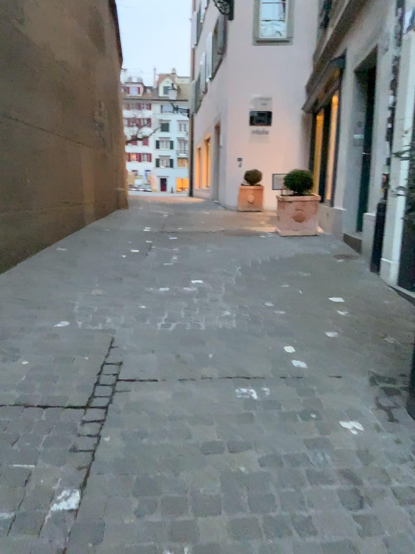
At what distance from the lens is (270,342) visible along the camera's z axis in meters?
2.95

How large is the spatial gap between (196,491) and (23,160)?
4.04 meters

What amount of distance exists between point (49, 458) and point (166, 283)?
2452mm

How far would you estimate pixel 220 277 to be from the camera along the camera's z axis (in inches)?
173

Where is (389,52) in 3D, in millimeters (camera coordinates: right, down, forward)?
(1577, -1891, 3982)

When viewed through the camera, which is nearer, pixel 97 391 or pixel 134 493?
pixel 134 493

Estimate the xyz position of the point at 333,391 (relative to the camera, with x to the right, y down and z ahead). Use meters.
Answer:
(0.64, 0.61, 2.34)

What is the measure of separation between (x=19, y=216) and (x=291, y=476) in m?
3.83

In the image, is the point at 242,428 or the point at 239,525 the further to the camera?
the point at 242,428

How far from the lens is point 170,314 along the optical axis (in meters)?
3.43

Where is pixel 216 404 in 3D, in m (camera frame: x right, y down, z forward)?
(0.05, 0.64, 2.22)

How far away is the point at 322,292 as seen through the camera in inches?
156

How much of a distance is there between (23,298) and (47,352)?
1056 millimetres

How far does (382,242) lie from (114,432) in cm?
317

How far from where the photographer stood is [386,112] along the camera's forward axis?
4066mm

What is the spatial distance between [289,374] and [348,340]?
67 centimetres

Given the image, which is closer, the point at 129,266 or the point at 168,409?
the point at 168,409

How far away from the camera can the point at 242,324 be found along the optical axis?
3.23m

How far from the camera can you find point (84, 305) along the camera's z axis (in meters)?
3.56

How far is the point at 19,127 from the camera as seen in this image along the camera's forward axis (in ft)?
15.2

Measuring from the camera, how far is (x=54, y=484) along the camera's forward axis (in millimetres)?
1697

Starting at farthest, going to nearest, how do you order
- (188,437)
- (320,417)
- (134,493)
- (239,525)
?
(320,417) > (188,437) > (134,493) > (239,525)

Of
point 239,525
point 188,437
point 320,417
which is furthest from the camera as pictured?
point 320,417
